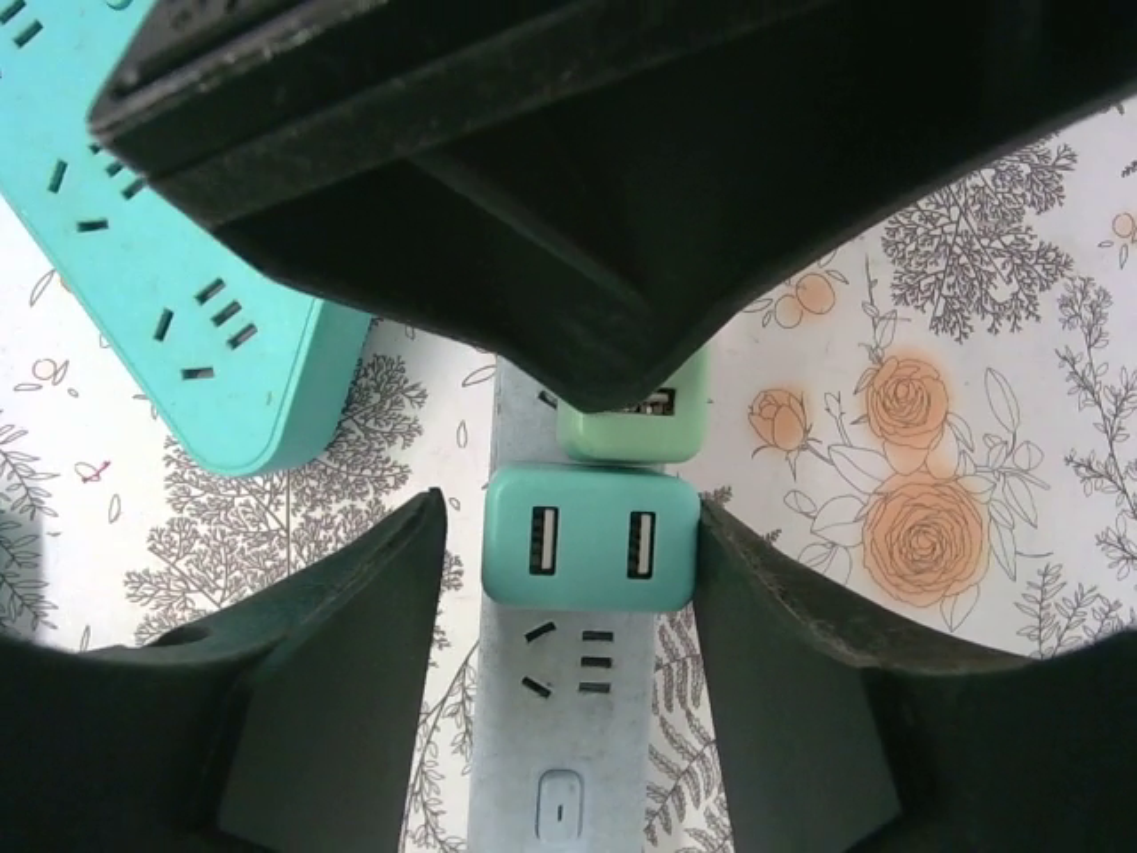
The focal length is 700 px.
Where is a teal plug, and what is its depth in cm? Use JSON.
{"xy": [581, 537], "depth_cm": 12.7}
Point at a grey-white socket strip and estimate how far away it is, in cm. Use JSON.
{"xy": [562, 727], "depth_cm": 17.1}
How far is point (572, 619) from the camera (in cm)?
17.1
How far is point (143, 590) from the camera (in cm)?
19.0
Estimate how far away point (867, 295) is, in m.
0.209
